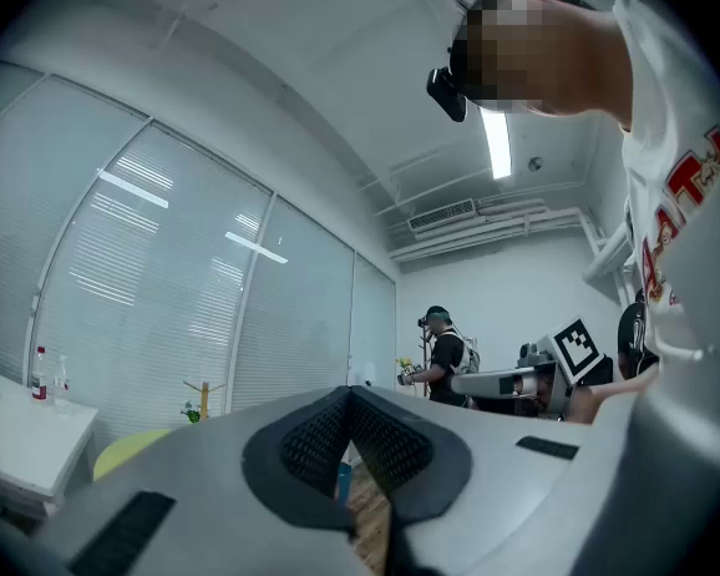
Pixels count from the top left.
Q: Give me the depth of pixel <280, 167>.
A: 56.1 in
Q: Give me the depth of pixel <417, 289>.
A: 112.7 in
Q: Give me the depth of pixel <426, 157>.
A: 74.3 in
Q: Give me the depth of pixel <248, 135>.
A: 46.0 in
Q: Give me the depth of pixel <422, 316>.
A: 105.4 in
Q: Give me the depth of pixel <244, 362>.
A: 38.0 in
